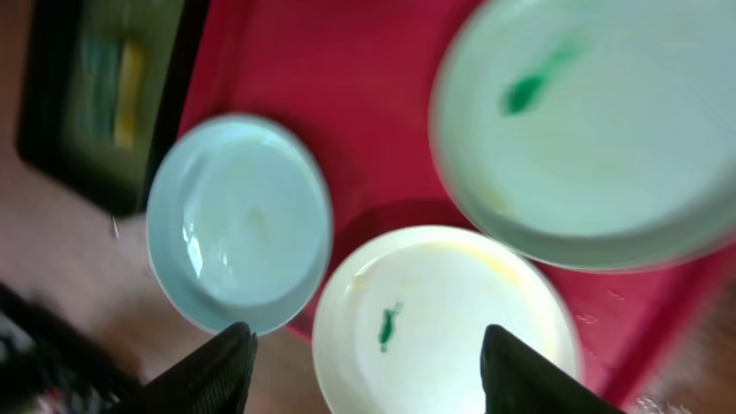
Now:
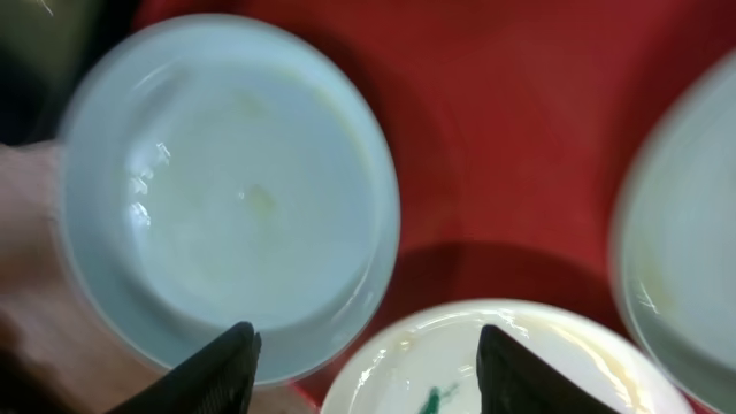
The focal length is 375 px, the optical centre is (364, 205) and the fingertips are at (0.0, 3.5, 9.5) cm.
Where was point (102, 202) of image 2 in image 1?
[173, 244]
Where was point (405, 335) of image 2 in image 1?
[356, 278]
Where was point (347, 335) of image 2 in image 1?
[316, 283]
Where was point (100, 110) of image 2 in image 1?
[164, 190]
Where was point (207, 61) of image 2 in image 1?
[215, 145]
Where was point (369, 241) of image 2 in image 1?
[320, 224]
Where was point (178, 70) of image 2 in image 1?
[201, 155]
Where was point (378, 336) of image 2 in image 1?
[338, 281]
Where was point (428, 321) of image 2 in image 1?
[366, 262]
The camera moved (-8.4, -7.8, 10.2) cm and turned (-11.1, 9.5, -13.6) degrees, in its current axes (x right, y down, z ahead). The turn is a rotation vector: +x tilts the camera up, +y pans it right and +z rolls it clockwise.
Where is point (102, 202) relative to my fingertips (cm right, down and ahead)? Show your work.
Same point in image 1: (173, 244)
Lens distortion: small
Corrected for the turn = (173, 244) rotated by (11.1, -9.5, 13.6) degrees = (89, 112)
Shift in y = 112 - 202 = -90 px
Pixels from centre = 112 - 205 = -93 px
Depth = (focal length * move down - pixels from centre * move ahead) / shift = (375 * (-7.8) - (-93) * 10.2) / (-90) = (-2925 - (-948.6)) / (-90) = -1976.4 / (-90) = 22.0 cm
Right of the camera ≈ -15.6 cm
Down from the camera ≈ -0.2 cm
From the fingertips = (right, down, depth) - fingertips = (-15.6, -0.2, 22.0) - (0.0, 3.5, 9.5) = (-15.6, -3.7, 12.5) cm
Between the fingers? no
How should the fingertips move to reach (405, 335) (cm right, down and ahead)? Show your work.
Same point in image 1: (356, 278)
Lens distortion: small
Corrected for the turn = (356, 278) rotated by (11.1, -9.5, 13.6) degrees = (286, 194)
Shift in y = 194 - 335 = -141 px
Pixels from centre = 194 - 205 = -11 px
Depth = (focal length * move down - pixels from centre * move ahead) / shift = (375 * (-7.8) - (-11) * 10.2) / (-141) = (-2925 - (-112.2)) / (-141) = -2812.8 / (-141) = 19.9 cm
Right of the camera = (x - centre x) * depth / focal length = (405 - 364) * 19.9 / 375 = 2.2 cm
Down from the camera = (y - centre y) * depth / focal length = (335 - 205) * 19.9 / 375 = 6.9 cm
From the fingertips = (right, down, depth) - fingertips = (2.2, 6.9, 19.9) - (0.0, 3.5, 9.5) = (2.2, 3.4, 10.4) cm
Between the fingers? no
